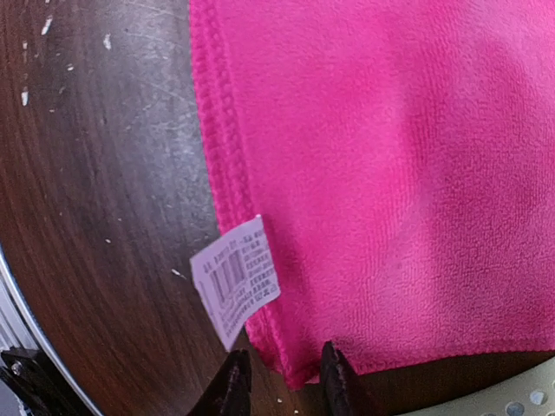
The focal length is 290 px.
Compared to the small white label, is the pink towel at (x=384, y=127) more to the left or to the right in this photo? right
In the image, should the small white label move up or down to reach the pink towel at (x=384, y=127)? up
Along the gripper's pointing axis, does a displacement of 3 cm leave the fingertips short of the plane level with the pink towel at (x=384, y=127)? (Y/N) N
